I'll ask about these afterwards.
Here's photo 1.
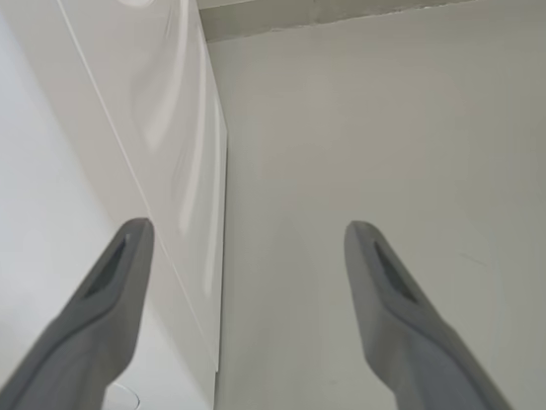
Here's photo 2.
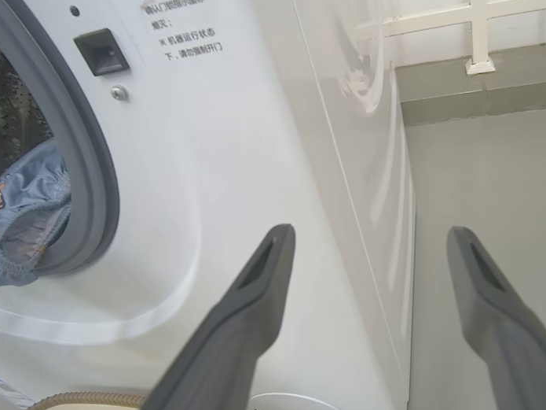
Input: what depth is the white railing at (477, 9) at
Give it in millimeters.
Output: 725
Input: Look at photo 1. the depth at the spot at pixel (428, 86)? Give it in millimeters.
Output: 714
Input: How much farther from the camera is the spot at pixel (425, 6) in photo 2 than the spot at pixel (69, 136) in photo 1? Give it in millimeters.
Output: 585
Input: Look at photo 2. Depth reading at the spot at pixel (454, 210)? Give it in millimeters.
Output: 616
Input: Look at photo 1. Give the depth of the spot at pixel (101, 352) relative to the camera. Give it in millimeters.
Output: 76
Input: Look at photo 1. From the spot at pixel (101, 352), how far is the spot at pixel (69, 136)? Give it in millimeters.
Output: 150
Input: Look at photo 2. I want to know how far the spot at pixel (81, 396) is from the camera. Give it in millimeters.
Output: 442
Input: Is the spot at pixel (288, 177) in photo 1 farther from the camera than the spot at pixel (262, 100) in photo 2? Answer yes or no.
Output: Yes
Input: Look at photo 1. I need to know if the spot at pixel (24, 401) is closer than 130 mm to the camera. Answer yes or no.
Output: Yes
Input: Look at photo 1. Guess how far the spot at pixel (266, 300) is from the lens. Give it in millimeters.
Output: 495
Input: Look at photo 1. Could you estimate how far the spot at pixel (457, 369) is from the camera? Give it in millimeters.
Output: 70
